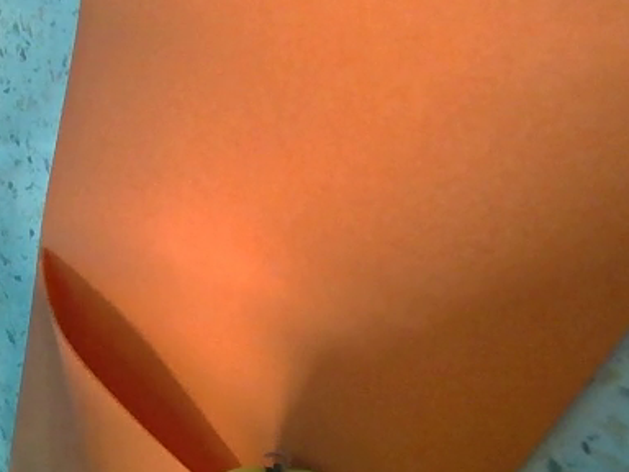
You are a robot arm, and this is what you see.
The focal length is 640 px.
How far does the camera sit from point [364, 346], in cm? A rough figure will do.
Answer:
I'd estimate 8 centimeters.
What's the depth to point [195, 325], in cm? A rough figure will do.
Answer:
About 10 centimeters.
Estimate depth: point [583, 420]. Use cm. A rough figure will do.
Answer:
Looks like 6 centimeters.
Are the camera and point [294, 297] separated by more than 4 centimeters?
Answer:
yes
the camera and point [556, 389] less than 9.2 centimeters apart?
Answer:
yes
